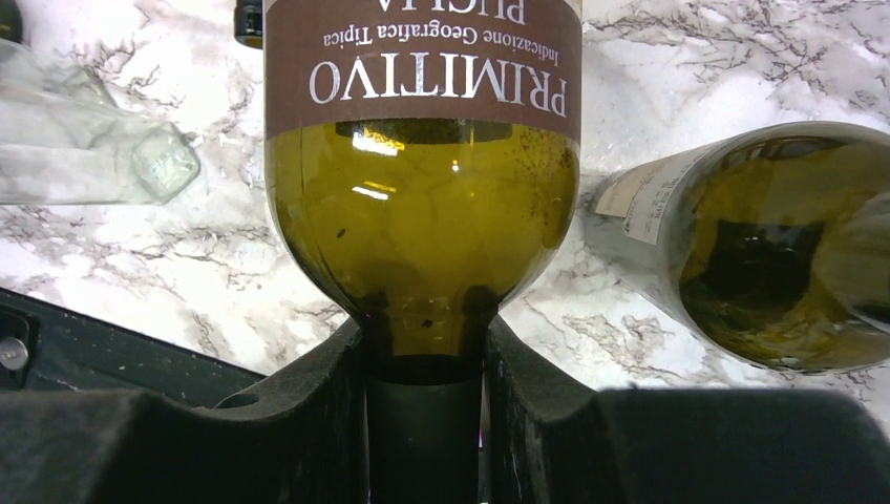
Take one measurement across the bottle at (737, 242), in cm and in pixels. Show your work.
Physical size ~ 6.4 cm
Endpoints: (737, 137), (737, 355)
Apparent size = 355 - 137 = 218 px
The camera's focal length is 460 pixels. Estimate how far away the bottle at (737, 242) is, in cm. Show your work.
Distance from the camera = focal length * physical size / apparent size = 460 * 6.4 / 218 = 13.5 cm
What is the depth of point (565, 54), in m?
0.094
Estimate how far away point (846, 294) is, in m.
0.099
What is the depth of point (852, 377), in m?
0.304
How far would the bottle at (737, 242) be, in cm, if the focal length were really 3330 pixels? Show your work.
Distance from the camera = focal length * physical size / apparent size = 3330 * 6.4 / 218 = 97.8 cm
